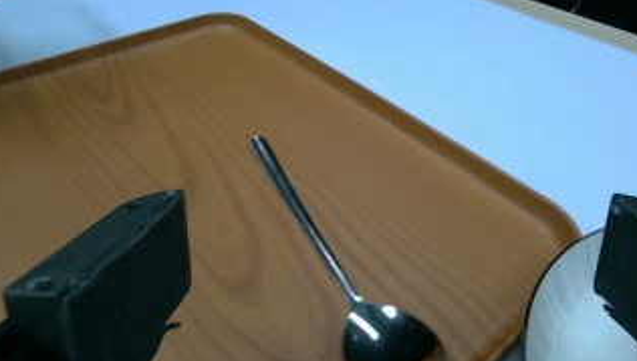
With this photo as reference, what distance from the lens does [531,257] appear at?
21.0 centimetres

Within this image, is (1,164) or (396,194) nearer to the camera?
(396,194)

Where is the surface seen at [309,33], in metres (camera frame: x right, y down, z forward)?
(-0.008, -0.141, 0.418)

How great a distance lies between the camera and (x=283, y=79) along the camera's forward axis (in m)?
0.346

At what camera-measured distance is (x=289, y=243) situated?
22.6 cm

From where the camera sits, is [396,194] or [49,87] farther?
[49,87]

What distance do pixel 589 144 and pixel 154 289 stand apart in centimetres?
29.3

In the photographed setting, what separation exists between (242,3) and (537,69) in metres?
0.310

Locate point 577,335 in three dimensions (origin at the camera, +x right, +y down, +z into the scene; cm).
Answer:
(10.0, 6.0, 16.3)

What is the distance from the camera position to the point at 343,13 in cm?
45.0

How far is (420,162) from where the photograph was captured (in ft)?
0.876

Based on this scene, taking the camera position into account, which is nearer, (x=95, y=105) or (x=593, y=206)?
(x=593, y=206)

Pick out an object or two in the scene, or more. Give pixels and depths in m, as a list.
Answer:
- spoon (390, 349): 0.162 m

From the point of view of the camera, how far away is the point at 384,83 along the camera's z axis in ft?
1.132

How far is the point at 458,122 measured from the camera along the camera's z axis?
0.994 ft

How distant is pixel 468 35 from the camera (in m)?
0.404

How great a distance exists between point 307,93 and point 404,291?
180mm

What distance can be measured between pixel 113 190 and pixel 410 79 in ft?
0.745
